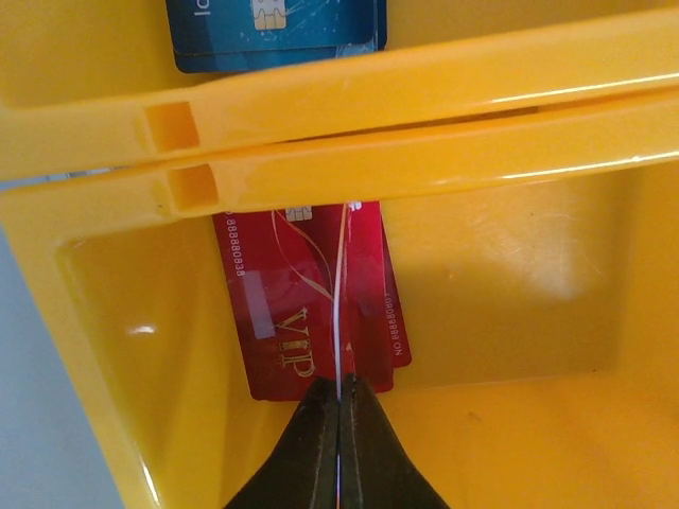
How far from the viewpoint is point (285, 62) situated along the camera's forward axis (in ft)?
0.37

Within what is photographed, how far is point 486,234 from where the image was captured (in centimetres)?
14.6

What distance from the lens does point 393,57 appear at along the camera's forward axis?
0.06 m

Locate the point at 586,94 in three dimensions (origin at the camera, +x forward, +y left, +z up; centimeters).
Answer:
(6.0, -3.7, 2.3)

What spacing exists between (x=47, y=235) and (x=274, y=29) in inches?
3.01

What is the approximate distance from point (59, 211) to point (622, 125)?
0.300 ft

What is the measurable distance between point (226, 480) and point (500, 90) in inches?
4.96

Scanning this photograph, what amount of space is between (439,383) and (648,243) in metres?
0.09

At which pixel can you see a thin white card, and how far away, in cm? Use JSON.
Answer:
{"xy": [336, 308], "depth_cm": 14.6}

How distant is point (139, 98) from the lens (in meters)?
0.06

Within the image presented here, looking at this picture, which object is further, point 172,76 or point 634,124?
point 172,76

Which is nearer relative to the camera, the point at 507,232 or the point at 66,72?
the point at 66,72

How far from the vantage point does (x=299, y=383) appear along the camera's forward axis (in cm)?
16.0

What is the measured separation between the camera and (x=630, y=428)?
139 mm

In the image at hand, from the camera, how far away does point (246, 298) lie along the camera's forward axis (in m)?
0.15

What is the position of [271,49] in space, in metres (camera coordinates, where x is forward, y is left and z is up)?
(0.112, 0.018, 0.055)

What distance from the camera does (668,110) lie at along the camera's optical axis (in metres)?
0.06

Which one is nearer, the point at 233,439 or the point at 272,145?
the point at 272,145
